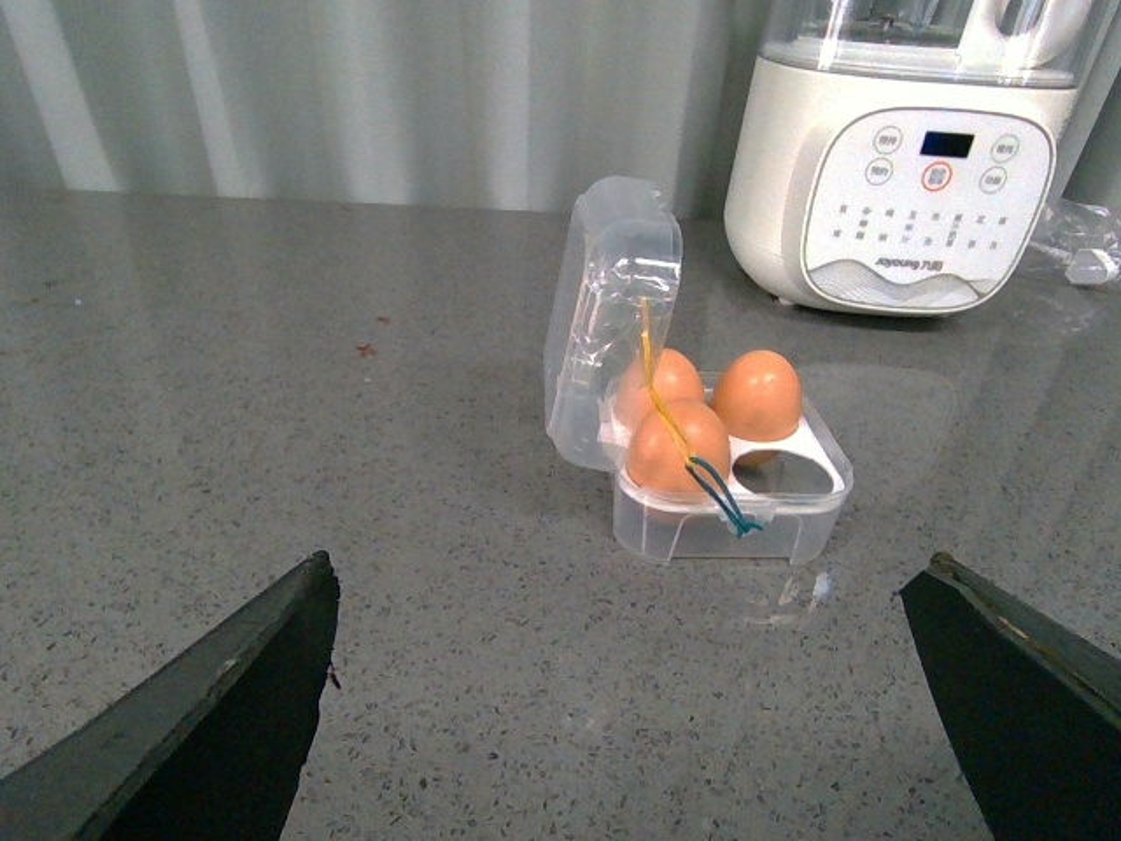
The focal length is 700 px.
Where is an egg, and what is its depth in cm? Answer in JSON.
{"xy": [757, 398], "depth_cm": 31.1}
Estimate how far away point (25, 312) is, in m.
0.48
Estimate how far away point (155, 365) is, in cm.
41.9
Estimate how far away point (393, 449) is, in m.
0.35
